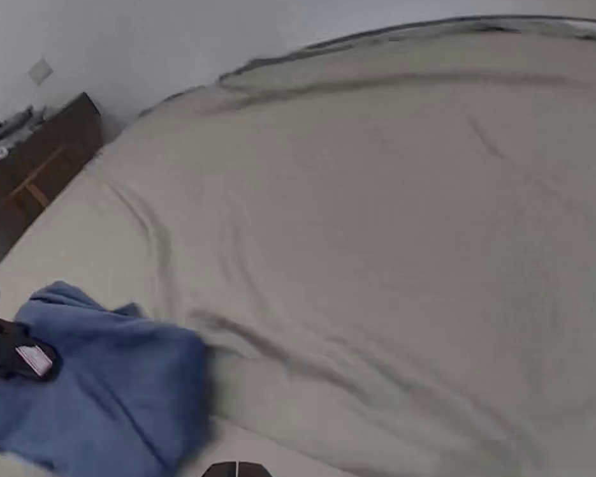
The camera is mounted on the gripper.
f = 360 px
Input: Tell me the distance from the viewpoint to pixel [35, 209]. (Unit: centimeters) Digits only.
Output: 133
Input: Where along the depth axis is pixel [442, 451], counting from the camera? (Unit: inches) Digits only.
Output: 8
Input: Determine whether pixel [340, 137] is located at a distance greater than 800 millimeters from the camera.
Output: No.
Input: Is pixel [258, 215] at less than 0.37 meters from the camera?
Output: No.
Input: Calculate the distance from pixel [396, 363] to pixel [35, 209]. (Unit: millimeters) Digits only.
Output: 1640
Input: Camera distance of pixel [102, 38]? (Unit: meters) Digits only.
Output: 1.32
